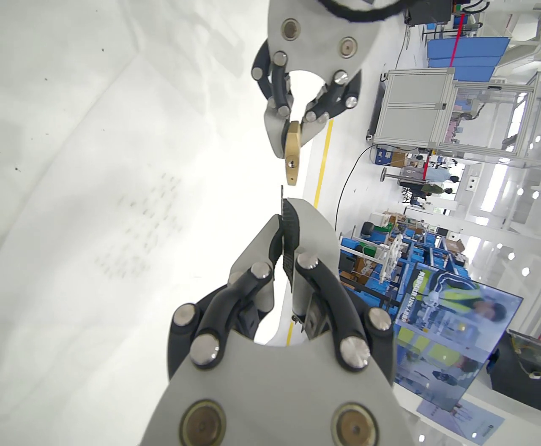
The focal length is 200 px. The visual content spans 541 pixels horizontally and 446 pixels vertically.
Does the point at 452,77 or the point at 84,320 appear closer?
the point at 84,320

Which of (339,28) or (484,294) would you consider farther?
(484,294)

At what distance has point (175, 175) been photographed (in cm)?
26.4

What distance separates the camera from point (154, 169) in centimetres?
24.1

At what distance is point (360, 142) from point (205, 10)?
9.691ft

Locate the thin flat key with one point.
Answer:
(282, 197)

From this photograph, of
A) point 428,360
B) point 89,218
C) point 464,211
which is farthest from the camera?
point 464,211

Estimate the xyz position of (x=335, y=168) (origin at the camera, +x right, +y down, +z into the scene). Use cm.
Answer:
(74.5, -53.2, 235.4)

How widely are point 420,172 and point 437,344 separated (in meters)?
3.599

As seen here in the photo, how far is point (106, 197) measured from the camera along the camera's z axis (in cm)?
21.2

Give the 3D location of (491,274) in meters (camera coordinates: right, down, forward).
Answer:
(5.812, 1.610, 4.880)

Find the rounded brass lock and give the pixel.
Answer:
(292, 164)

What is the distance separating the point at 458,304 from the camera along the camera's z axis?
1587 millimetres

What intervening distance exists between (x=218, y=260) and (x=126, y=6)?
355mm

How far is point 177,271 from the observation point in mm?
308

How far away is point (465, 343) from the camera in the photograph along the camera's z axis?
1.582 meters

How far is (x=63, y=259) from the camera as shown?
19.4cm

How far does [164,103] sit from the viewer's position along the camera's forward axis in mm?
231

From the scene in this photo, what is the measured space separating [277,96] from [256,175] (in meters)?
0.218
